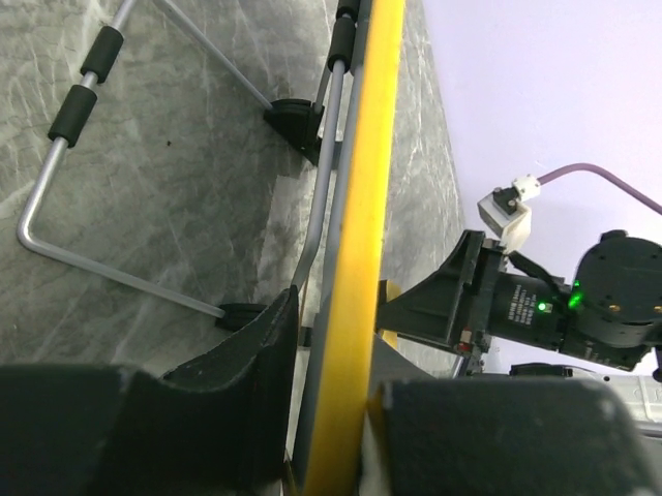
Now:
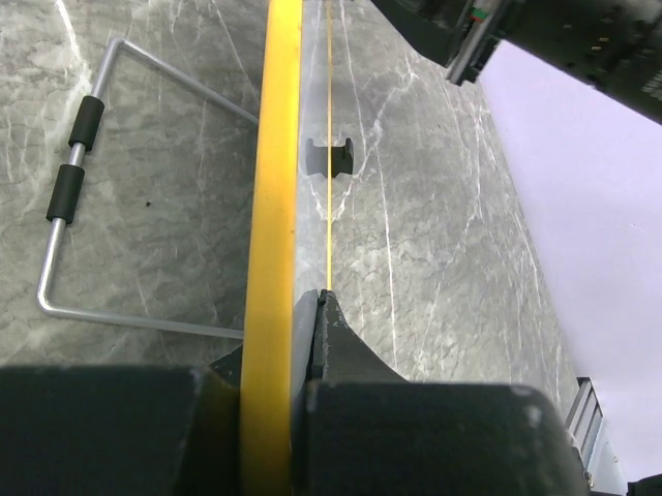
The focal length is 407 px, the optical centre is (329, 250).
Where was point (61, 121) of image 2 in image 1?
[81, 52]
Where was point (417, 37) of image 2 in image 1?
moved
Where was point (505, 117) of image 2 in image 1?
[442, 49]
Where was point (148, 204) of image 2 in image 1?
[168, 143]
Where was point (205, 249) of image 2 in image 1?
[219, 187]
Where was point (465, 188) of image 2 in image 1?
[410, 122]
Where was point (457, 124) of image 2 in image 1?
[405, 56]
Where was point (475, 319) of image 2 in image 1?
[415, 243]
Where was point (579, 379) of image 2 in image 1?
hidden
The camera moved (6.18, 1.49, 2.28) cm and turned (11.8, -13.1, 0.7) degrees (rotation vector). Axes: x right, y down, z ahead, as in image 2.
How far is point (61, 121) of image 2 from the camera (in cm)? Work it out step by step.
Match in image 1: (81, 52)
Lens distortion: small
Corrected for the turn = (81, 52) rotated by (-11.8, 13.1, -0.7) degrees = (205, 163)
Shift in x = 205 − 61 = 144 px
Pixels from centre = 205 − 329 = -124 px
Depth = (focal length × move right − pixels from centre × move ahead) ÷ shift = (407 × 6.18 − (-124) × 2.28) ÷ 144 = (2515.26 − (-282.72)) ÷ 144 = 2797.98 ÷ 144 = 19.4 cm
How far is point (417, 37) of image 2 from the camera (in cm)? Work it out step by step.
Match in image 1: it moved, so can't triangulate
Depth by eye ≈ 21.1 cm
